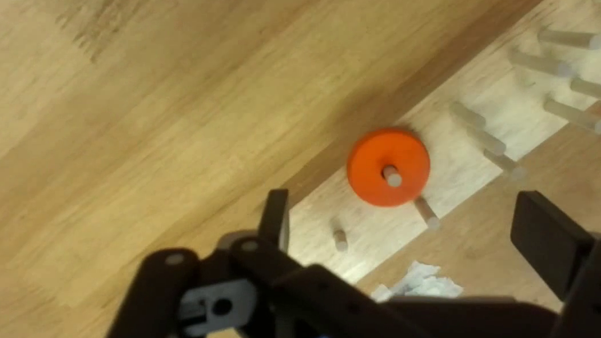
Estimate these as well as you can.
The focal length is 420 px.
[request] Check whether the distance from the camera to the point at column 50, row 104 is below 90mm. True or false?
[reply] False
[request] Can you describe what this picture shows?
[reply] A black gripper is held over a pale wooden board with upright pegs, one of which has an orange ring on it, on a wooden surface.
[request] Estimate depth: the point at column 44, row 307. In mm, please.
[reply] 235mm
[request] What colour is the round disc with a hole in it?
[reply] Orange
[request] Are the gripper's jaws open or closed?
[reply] Open
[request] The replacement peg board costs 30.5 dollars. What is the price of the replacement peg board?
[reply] 30.5 dollars
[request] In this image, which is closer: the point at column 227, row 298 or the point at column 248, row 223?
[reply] The point at column 227, row 298
